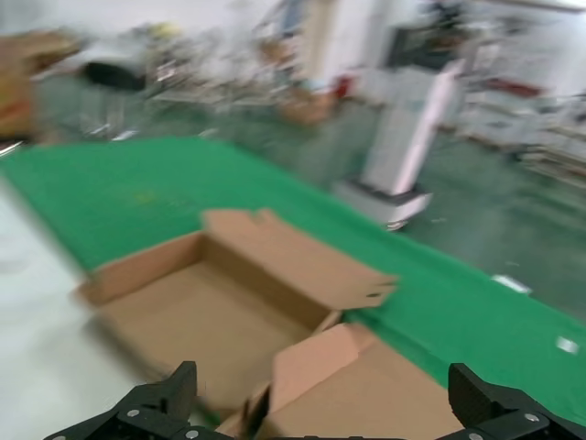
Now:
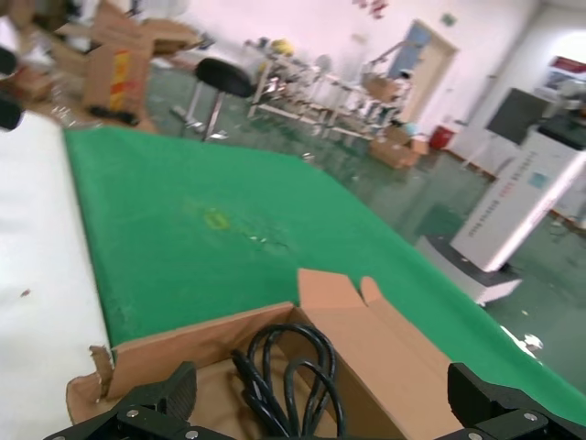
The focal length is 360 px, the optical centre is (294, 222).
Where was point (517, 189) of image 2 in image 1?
[400, 117]
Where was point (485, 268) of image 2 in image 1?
[392, 192]
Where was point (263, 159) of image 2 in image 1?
[166, 144]
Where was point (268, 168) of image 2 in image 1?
[172, 150]
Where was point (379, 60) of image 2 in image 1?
[262, 25]
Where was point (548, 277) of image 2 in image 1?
[451, 186]
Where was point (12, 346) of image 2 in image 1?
[26, 294]
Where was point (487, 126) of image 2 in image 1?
[376, 67]
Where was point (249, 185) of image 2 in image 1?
[159, 167]
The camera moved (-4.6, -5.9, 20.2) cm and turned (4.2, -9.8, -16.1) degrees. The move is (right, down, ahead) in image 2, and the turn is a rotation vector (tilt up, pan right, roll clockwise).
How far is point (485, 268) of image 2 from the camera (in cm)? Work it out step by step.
In image 1: (392, 192)
Lens distortion: small
With the camera's turn undone = (392, 192) rotated by (-4.2, 9.8, 16.1) degrees = (462, 256)
Parallax in x = 462 - 485 = -23 px
Pixels from centre = 462 - 294 = 168 px
Depth = (focal length · move right - pixels from centre · move ahead) / parallax = (360 · (-4.6) - 168 · 20.2) / (-23) = (-1656 - 3393.6) / (-23) = -5049.6 / (-23) = 219.5 cm
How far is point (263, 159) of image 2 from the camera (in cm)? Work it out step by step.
In image 1: (166, 144)
Lens distortion: small
With the camera's turn undone = (166, 144) rotated by (-4.2, 9.8, 16.1) degrees = (254, 151)
Parallax in x = 254 - 263 = -9 px, too small to triangulate
Estimated depth ≈ 84.8 cm
